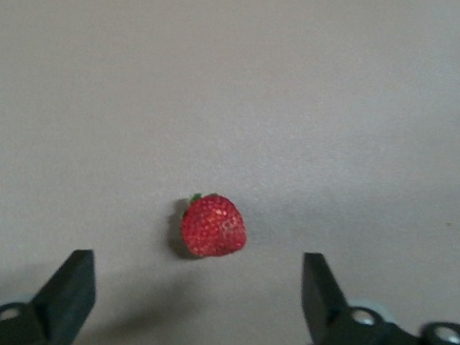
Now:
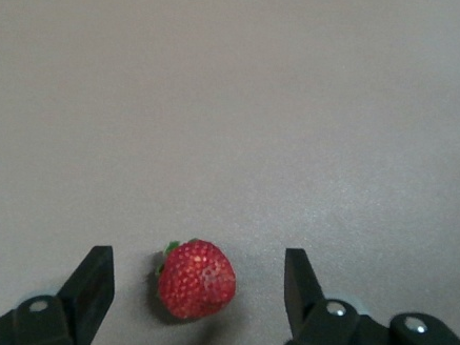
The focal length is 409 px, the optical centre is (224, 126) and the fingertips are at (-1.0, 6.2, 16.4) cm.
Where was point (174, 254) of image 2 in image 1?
[198, 204]
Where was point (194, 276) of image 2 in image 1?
[215, 225]
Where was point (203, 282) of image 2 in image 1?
[222, 231]
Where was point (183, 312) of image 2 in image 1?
[201, 252]
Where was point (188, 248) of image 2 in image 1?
[211, 202]
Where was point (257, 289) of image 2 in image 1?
[258, 240]
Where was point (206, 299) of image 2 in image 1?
[223, 245]
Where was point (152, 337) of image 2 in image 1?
[173, 268]
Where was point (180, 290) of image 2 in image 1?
[201, 235]
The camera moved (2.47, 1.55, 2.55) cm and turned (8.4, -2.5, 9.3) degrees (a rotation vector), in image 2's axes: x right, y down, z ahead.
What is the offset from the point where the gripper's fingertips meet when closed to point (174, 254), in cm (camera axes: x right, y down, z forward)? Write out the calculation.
In image 1: (198, 204)
Lens distortion: small
Without the rotation = (198, 204) rotated by (-8.4, 2.5, -9.3) degrees = (234, 270)
Shift in x = 234 − 174 = 60 px
Pixels from centre = 234 − 224 = 10 px
Depth = (focal length × move right − pixels from centre × move ahead) / shift = (409 × 2.47 − 10 × 2.55) / 60 = (1010.23 − 25.5) / 60 = 984.73 / 60 = 16.4 cm
Right of the camera = (x − centre x) × depth / focal length = (174 − 224) × 16.4 / 409 = -2.0 cm
Down from the camera = (y − centre y) × depth / focal length = (254 − 126) × 16.4 / 409 = 5.1 cm
From the fingertips = (right, down, depth) − fingertips = (-2.0, 5.1, 16.4) − (-1.0, 6.2, 16.4) = (-1.0, -1.1, 0.0) cm
If I closed now, would that point be between the fingertips? maybe
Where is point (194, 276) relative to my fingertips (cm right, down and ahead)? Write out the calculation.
In image 1: (215, 225)
Lens distortion: small
Without the rotation = (215, 225) rotated by (-8.4, 2.5, -9.3) degrees = (255, 290)
Shift in x = 255 − 194 = 61 px
Pixels from centre = 255 − 224 = 31 px
Depth = (focal length × move right − pixels from centre × move ahead) / shift = (409 × 2.47 − 31 × 2.55) / 61 = (1010.23 − 79.05) / 61 = 931.18 / 61 = 15.3 cm
Right of the camera = (x − centre x) × depth / focal length = (194 − 224) × 15.3 / 409 = -1.1 cm
Down from the camera = (y − centre y) × depth / focal length = (276 − 126) × 15.3 / 409 = 5.6 cm
From the fingertips = (right, down, depth) − fingertips = (-1.1, 5.6, 15.3) − (-1.0, 6.2, 16.4) = (-0.1, -0.6, -1.1) cm
If I closed now, would that point be between the fingertips? yes
